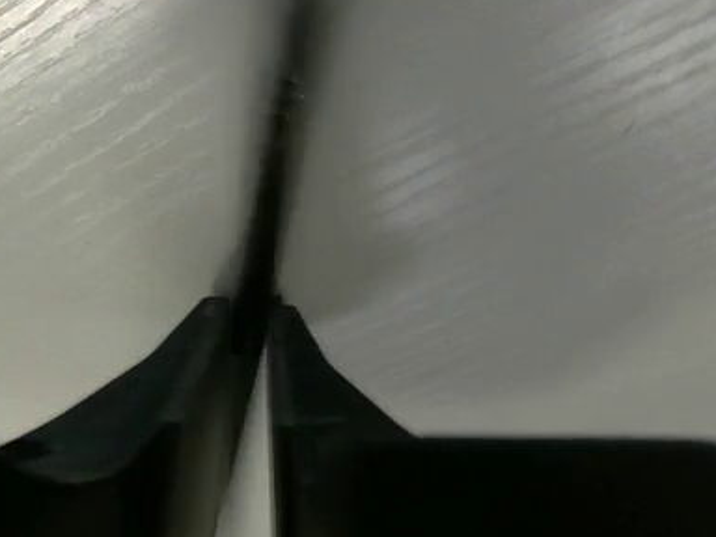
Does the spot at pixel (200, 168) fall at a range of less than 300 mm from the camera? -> Yes.
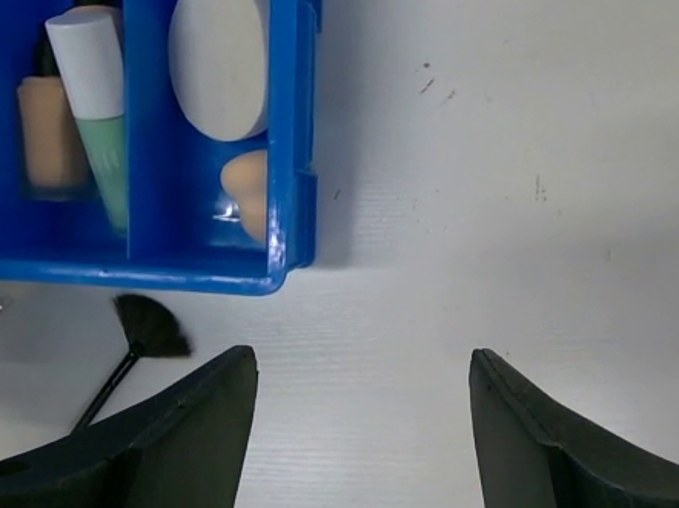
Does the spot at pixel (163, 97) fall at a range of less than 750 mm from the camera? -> Yes.
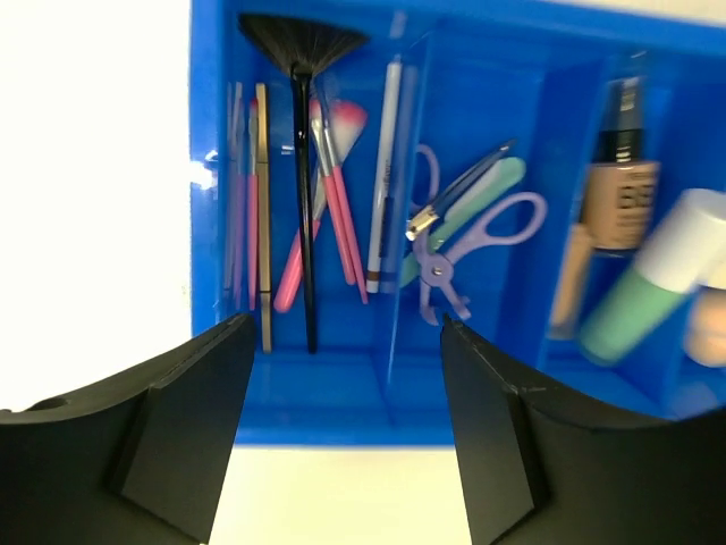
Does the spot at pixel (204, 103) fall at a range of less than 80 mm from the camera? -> No.
